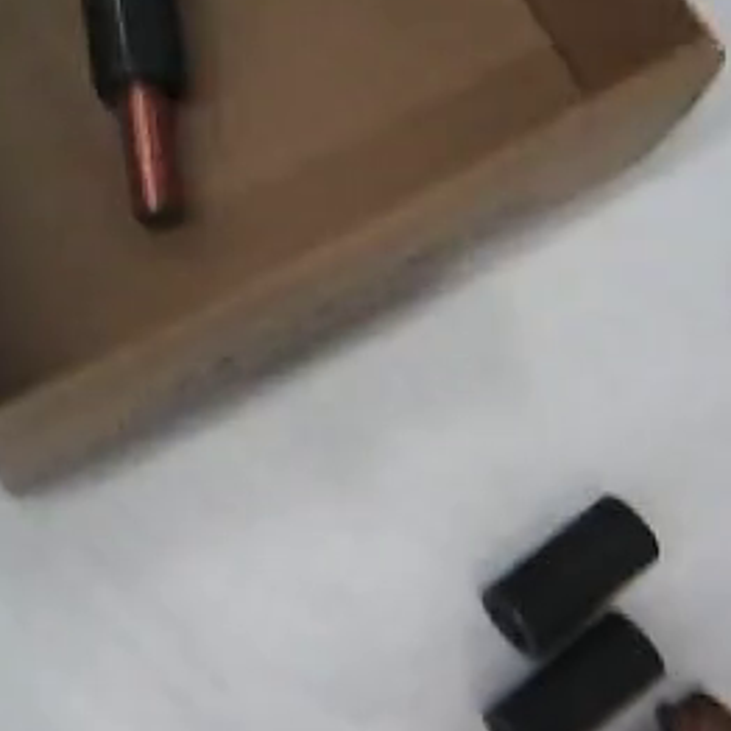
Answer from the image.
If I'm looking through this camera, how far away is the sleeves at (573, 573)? 0.276m.
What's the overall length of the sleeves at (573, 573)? 0.037m.
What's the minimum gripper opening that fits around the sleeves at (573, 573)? 0.018m.
